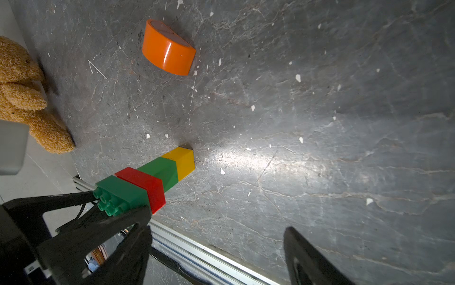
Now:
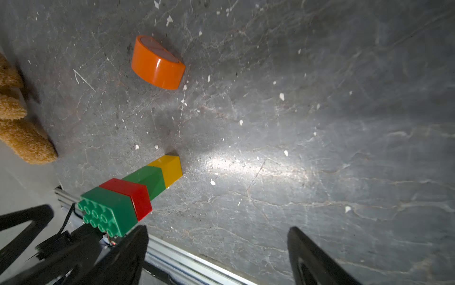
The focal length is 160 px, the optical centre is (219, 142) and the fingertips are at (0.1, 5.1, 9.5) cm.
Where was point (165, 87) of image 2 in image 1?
[175, 72]
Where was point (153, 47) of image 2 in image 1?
[163, 30]
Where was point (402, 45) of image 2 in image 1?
[445, 11]
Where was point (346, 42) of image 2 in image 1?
[375, 11]
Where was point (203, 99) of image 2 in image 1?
[213, 84]
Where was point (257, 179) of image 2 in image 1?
[268, 168]
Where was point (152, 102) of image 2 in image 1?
[163, 89]
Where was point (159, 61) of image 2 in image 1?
[170, 45]
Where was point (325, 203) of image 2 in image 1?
[344, 194]
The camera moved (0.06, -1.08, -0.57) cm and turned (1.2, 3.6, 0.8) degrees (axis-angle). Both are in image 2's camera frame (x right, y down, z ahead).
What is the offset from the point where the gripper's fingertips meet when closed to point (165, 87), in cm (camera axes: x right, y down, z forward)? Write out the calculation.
Same point in image 1: (175, 72)
Lens distortion: small, but non-square pixels can throw off triangulation
Depth ≈ 19.9 cm
Right of the camera ≈ -6.7 cm
Down from the camera ≈ -6.5 cm
Offset = (right, down, depth) - fingertips = (-6.7, -6.5, 19.9) - (0.1, 5.1, 9.5) = (-6.8, -11.6, 10.4) cm
Between the fingers? no
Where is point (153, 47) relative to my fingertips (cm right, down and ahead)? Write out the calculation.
Same point in image 1: (163, 30)
Lens distortion: small, but non-square pixels can throw off triangulation
Depth ≈ 18.6 cm
Right of the camera ≈ -7.7 cm
Down from the camera ≈ -10.4 cm
Offset = (right, down, depth) - fingertips = (-7.7, -10.4, 18.6) - (0.1, 5.1, 9.5) = (-7.8, -15.5, 9.1) cm
Between the fingers? no
